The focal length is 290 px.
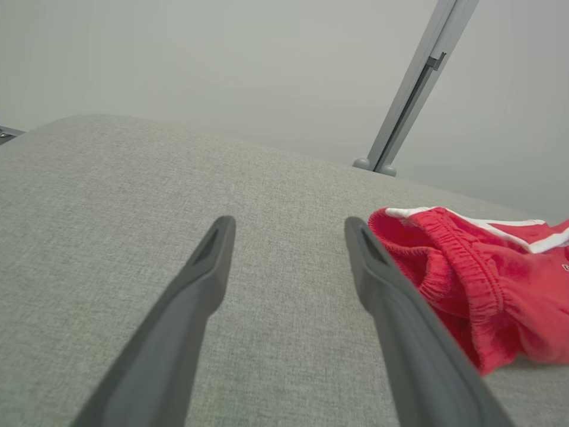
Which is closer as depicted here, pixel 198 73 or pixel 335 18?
pixel 335 18

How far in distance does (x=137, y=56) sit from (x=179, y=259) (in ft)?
2.034

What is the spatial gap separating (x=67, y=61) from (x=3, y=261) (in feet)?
2.266

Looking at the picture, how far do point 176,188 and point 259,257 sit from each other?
11.4cm

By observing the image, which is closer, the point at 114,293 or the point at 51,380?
the point at 51,380

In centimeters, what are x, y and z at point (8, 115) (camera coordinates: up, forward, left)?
(26.8, 79.2, 75.4)

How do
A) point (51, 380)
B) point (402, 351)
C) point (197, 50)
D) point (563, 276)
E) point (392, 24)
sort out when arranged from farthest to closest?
point (197, 50)
point (392, 24)
point (563, 276)
point (51, 380)
point (402, 351)

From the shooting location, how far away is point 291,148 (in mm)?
730

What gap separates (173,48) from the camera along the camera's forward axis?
62.1 cm

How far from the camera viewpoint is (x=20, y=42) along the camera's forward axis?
0.656 m

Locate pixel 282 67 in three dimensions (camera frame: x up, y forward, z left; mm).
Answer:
(313, 616, 4)

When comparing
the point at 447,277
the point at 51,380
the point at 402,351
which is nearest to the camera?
the point at 402,351

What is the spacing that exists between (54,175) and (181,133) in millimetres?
166

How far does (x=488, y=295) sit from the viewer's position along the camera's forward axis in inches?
6.36

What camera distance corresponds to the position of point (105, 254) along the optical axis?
0.213 metres

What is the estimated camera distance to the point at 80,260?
0.672 feet

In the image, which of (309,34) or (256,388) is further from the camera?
(309,34)

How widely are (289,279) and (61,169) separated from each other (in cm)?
24.1

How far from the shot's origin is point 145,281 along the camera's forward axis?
201 mm

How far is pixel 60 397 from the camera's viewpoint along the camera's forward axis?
145 mm

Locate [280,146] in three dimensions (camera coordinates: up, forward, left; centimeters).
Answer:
(17.0, 73.0, 0.9)

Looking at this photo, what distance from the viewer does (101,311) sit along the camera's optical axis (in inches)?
7.11

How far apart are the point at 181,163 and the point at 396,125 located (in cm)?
55.0
